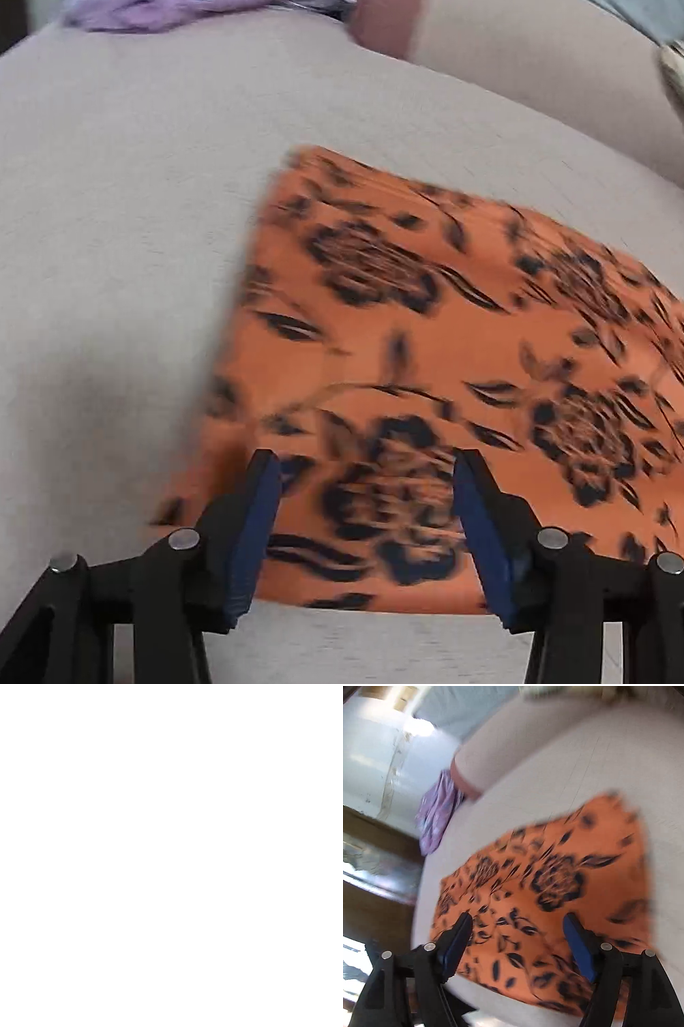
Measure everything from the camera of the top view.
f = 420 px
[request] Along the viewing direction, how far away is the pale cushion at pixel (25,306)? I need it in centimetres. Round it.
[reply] The pale cushion at pixel (25,306) sits about 20 cm away.
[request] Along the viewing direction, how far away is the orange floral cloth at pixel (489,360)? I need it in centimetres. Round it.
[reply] The orange floral cloth at pixel (489,360) sits about 21 cm away.
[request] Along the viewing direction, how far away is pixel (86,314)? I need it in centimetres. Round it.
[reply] Pixel (86,314) sits about 20 cm away.
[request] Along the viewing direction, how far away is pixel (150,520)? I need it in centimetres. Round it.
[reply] Pixel (150,520) sits about 16 cm away.
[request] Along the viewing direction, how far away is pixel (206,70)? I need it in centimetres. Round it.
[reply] Pixel (206,70) sits about 37 cm away.
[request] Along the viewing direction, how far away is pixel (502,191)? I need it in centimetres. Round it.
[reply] Pixel (502,191) sits about 35 cm away.
